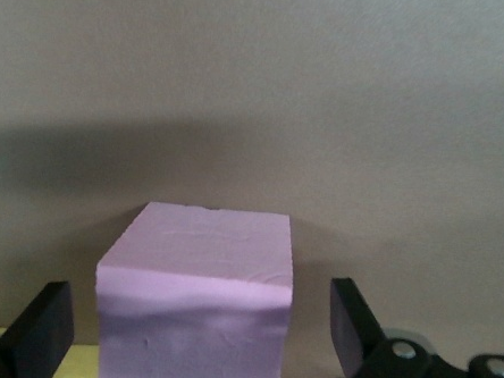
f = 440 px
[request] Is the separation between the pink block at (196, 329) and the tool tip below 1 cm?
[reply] nope
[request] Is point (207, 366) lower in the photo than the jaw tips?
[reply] yep
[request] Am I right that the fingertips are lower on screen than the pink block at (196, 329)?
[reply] nope
